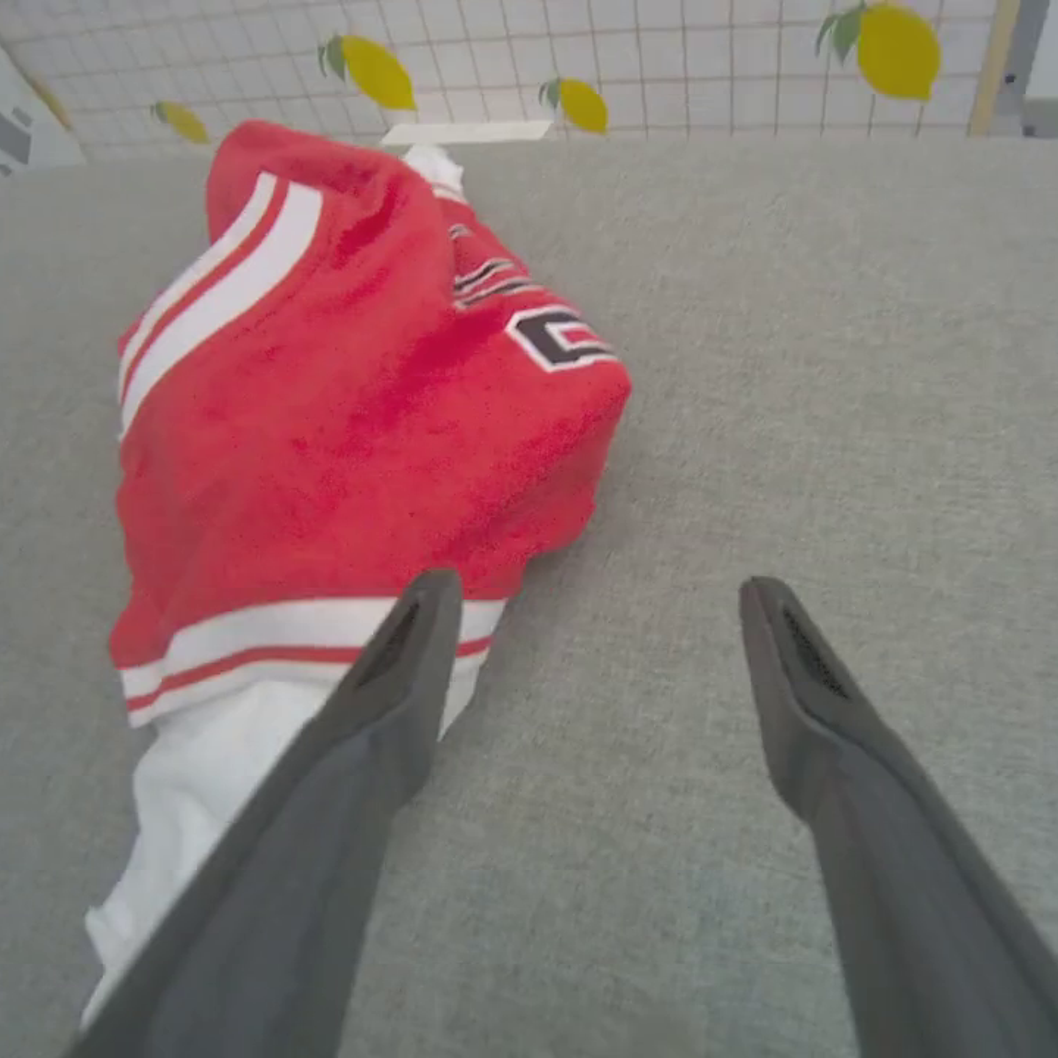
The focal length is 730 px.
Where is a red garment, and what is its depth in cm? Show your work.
Pixel: (373, 394)
Opposite edges: (119, 393), (571, 538)
Span in the image = sqrt((571 - 119)^2 + (538 - 393)^2) = 475 px
Actual span ≈ 12.6 cm
Depth = focal length * actual span / span in the image = 730 * 12.6 / 475 = 19.4 cm
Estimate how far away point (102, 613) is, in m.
0.22
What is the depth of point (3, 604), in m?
0.23
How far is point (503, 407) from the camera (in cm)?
17.8
